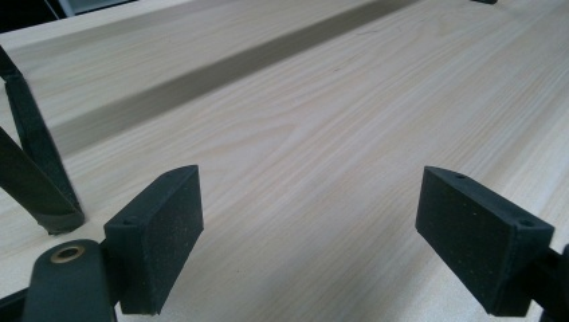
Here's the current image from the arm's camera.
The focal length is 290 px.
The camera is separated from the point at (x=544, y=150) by 154 mm.
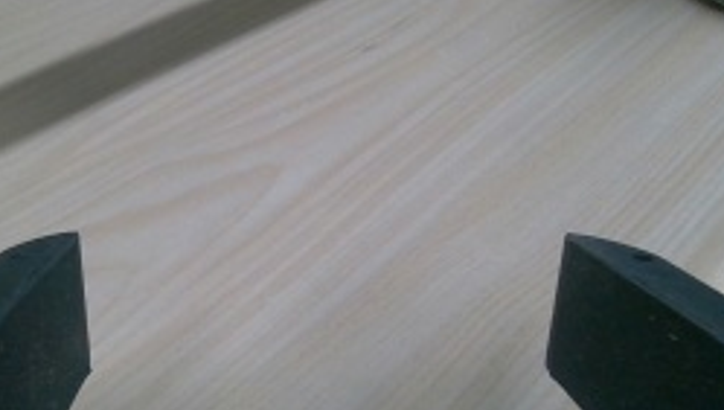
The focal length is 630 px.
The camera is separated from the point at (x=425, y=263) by 156 mm.
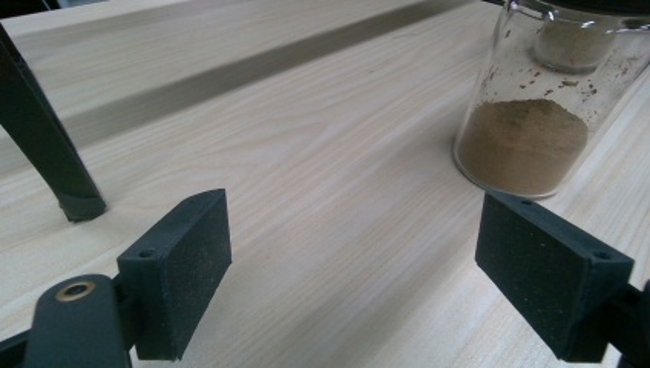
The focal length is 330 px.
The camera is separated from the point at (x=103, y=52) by 258 mm.
